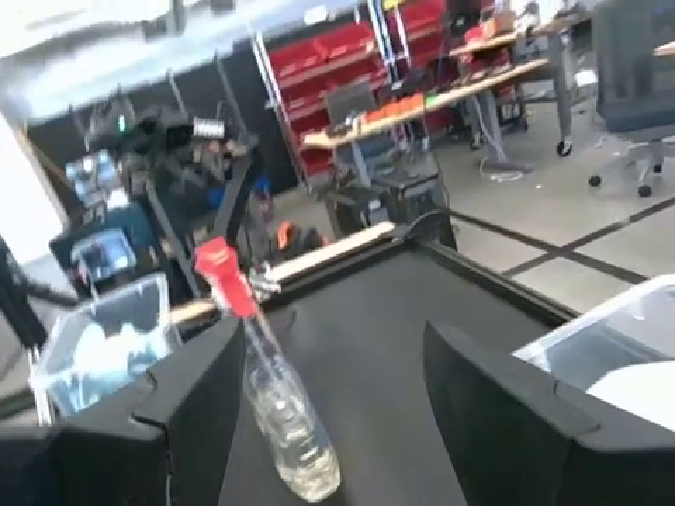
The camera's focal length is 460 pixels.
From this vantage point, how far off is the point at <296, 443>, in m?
Around 0.390m

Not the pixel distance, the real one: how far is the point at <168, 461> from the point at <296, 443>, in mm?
Around 365mm

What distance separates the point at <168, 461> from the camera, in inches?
Around 2.1in

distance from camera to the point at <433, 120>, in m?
Around 5.079m

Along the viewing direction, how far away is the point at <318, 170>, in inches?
Around 181.9in

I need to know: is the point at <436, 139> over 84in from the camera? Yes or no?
Yes

